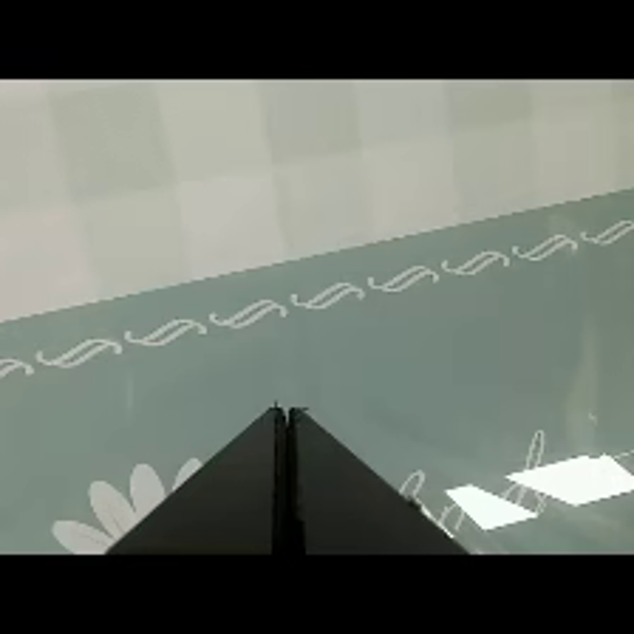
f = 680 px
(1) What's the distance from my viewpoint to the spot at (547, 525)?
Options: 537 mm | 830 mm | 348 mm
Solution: 348 mm
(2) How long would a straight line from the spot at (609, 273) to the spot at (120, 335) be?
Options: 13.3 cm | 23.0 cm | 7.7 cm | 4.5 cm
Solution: 23.0 cm
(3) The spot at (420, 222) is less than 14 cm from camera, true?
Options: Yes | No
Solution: No
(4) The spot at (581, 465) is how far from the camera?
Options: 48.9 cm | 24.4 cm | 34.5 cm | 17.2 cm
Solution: 34.5 cm
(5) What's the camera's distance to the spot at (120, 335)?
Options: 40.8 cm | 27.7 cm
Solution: 27.7 cm
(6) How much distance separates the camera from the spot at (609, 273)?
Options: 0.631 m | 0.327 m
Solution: 0.327 m
